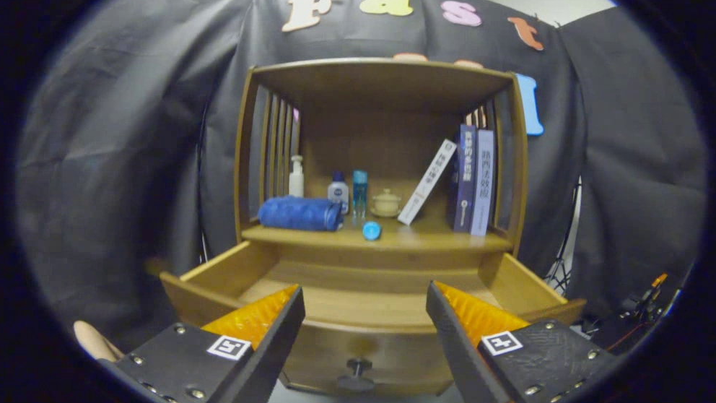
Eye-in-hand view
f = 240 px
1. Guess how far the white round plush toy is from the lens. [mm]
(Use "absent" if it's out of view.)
absent
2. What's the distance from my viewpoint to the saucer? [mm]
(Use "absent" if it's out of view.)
absent
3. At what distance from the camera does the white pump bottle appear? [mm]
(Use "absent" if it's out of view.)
643 mm.
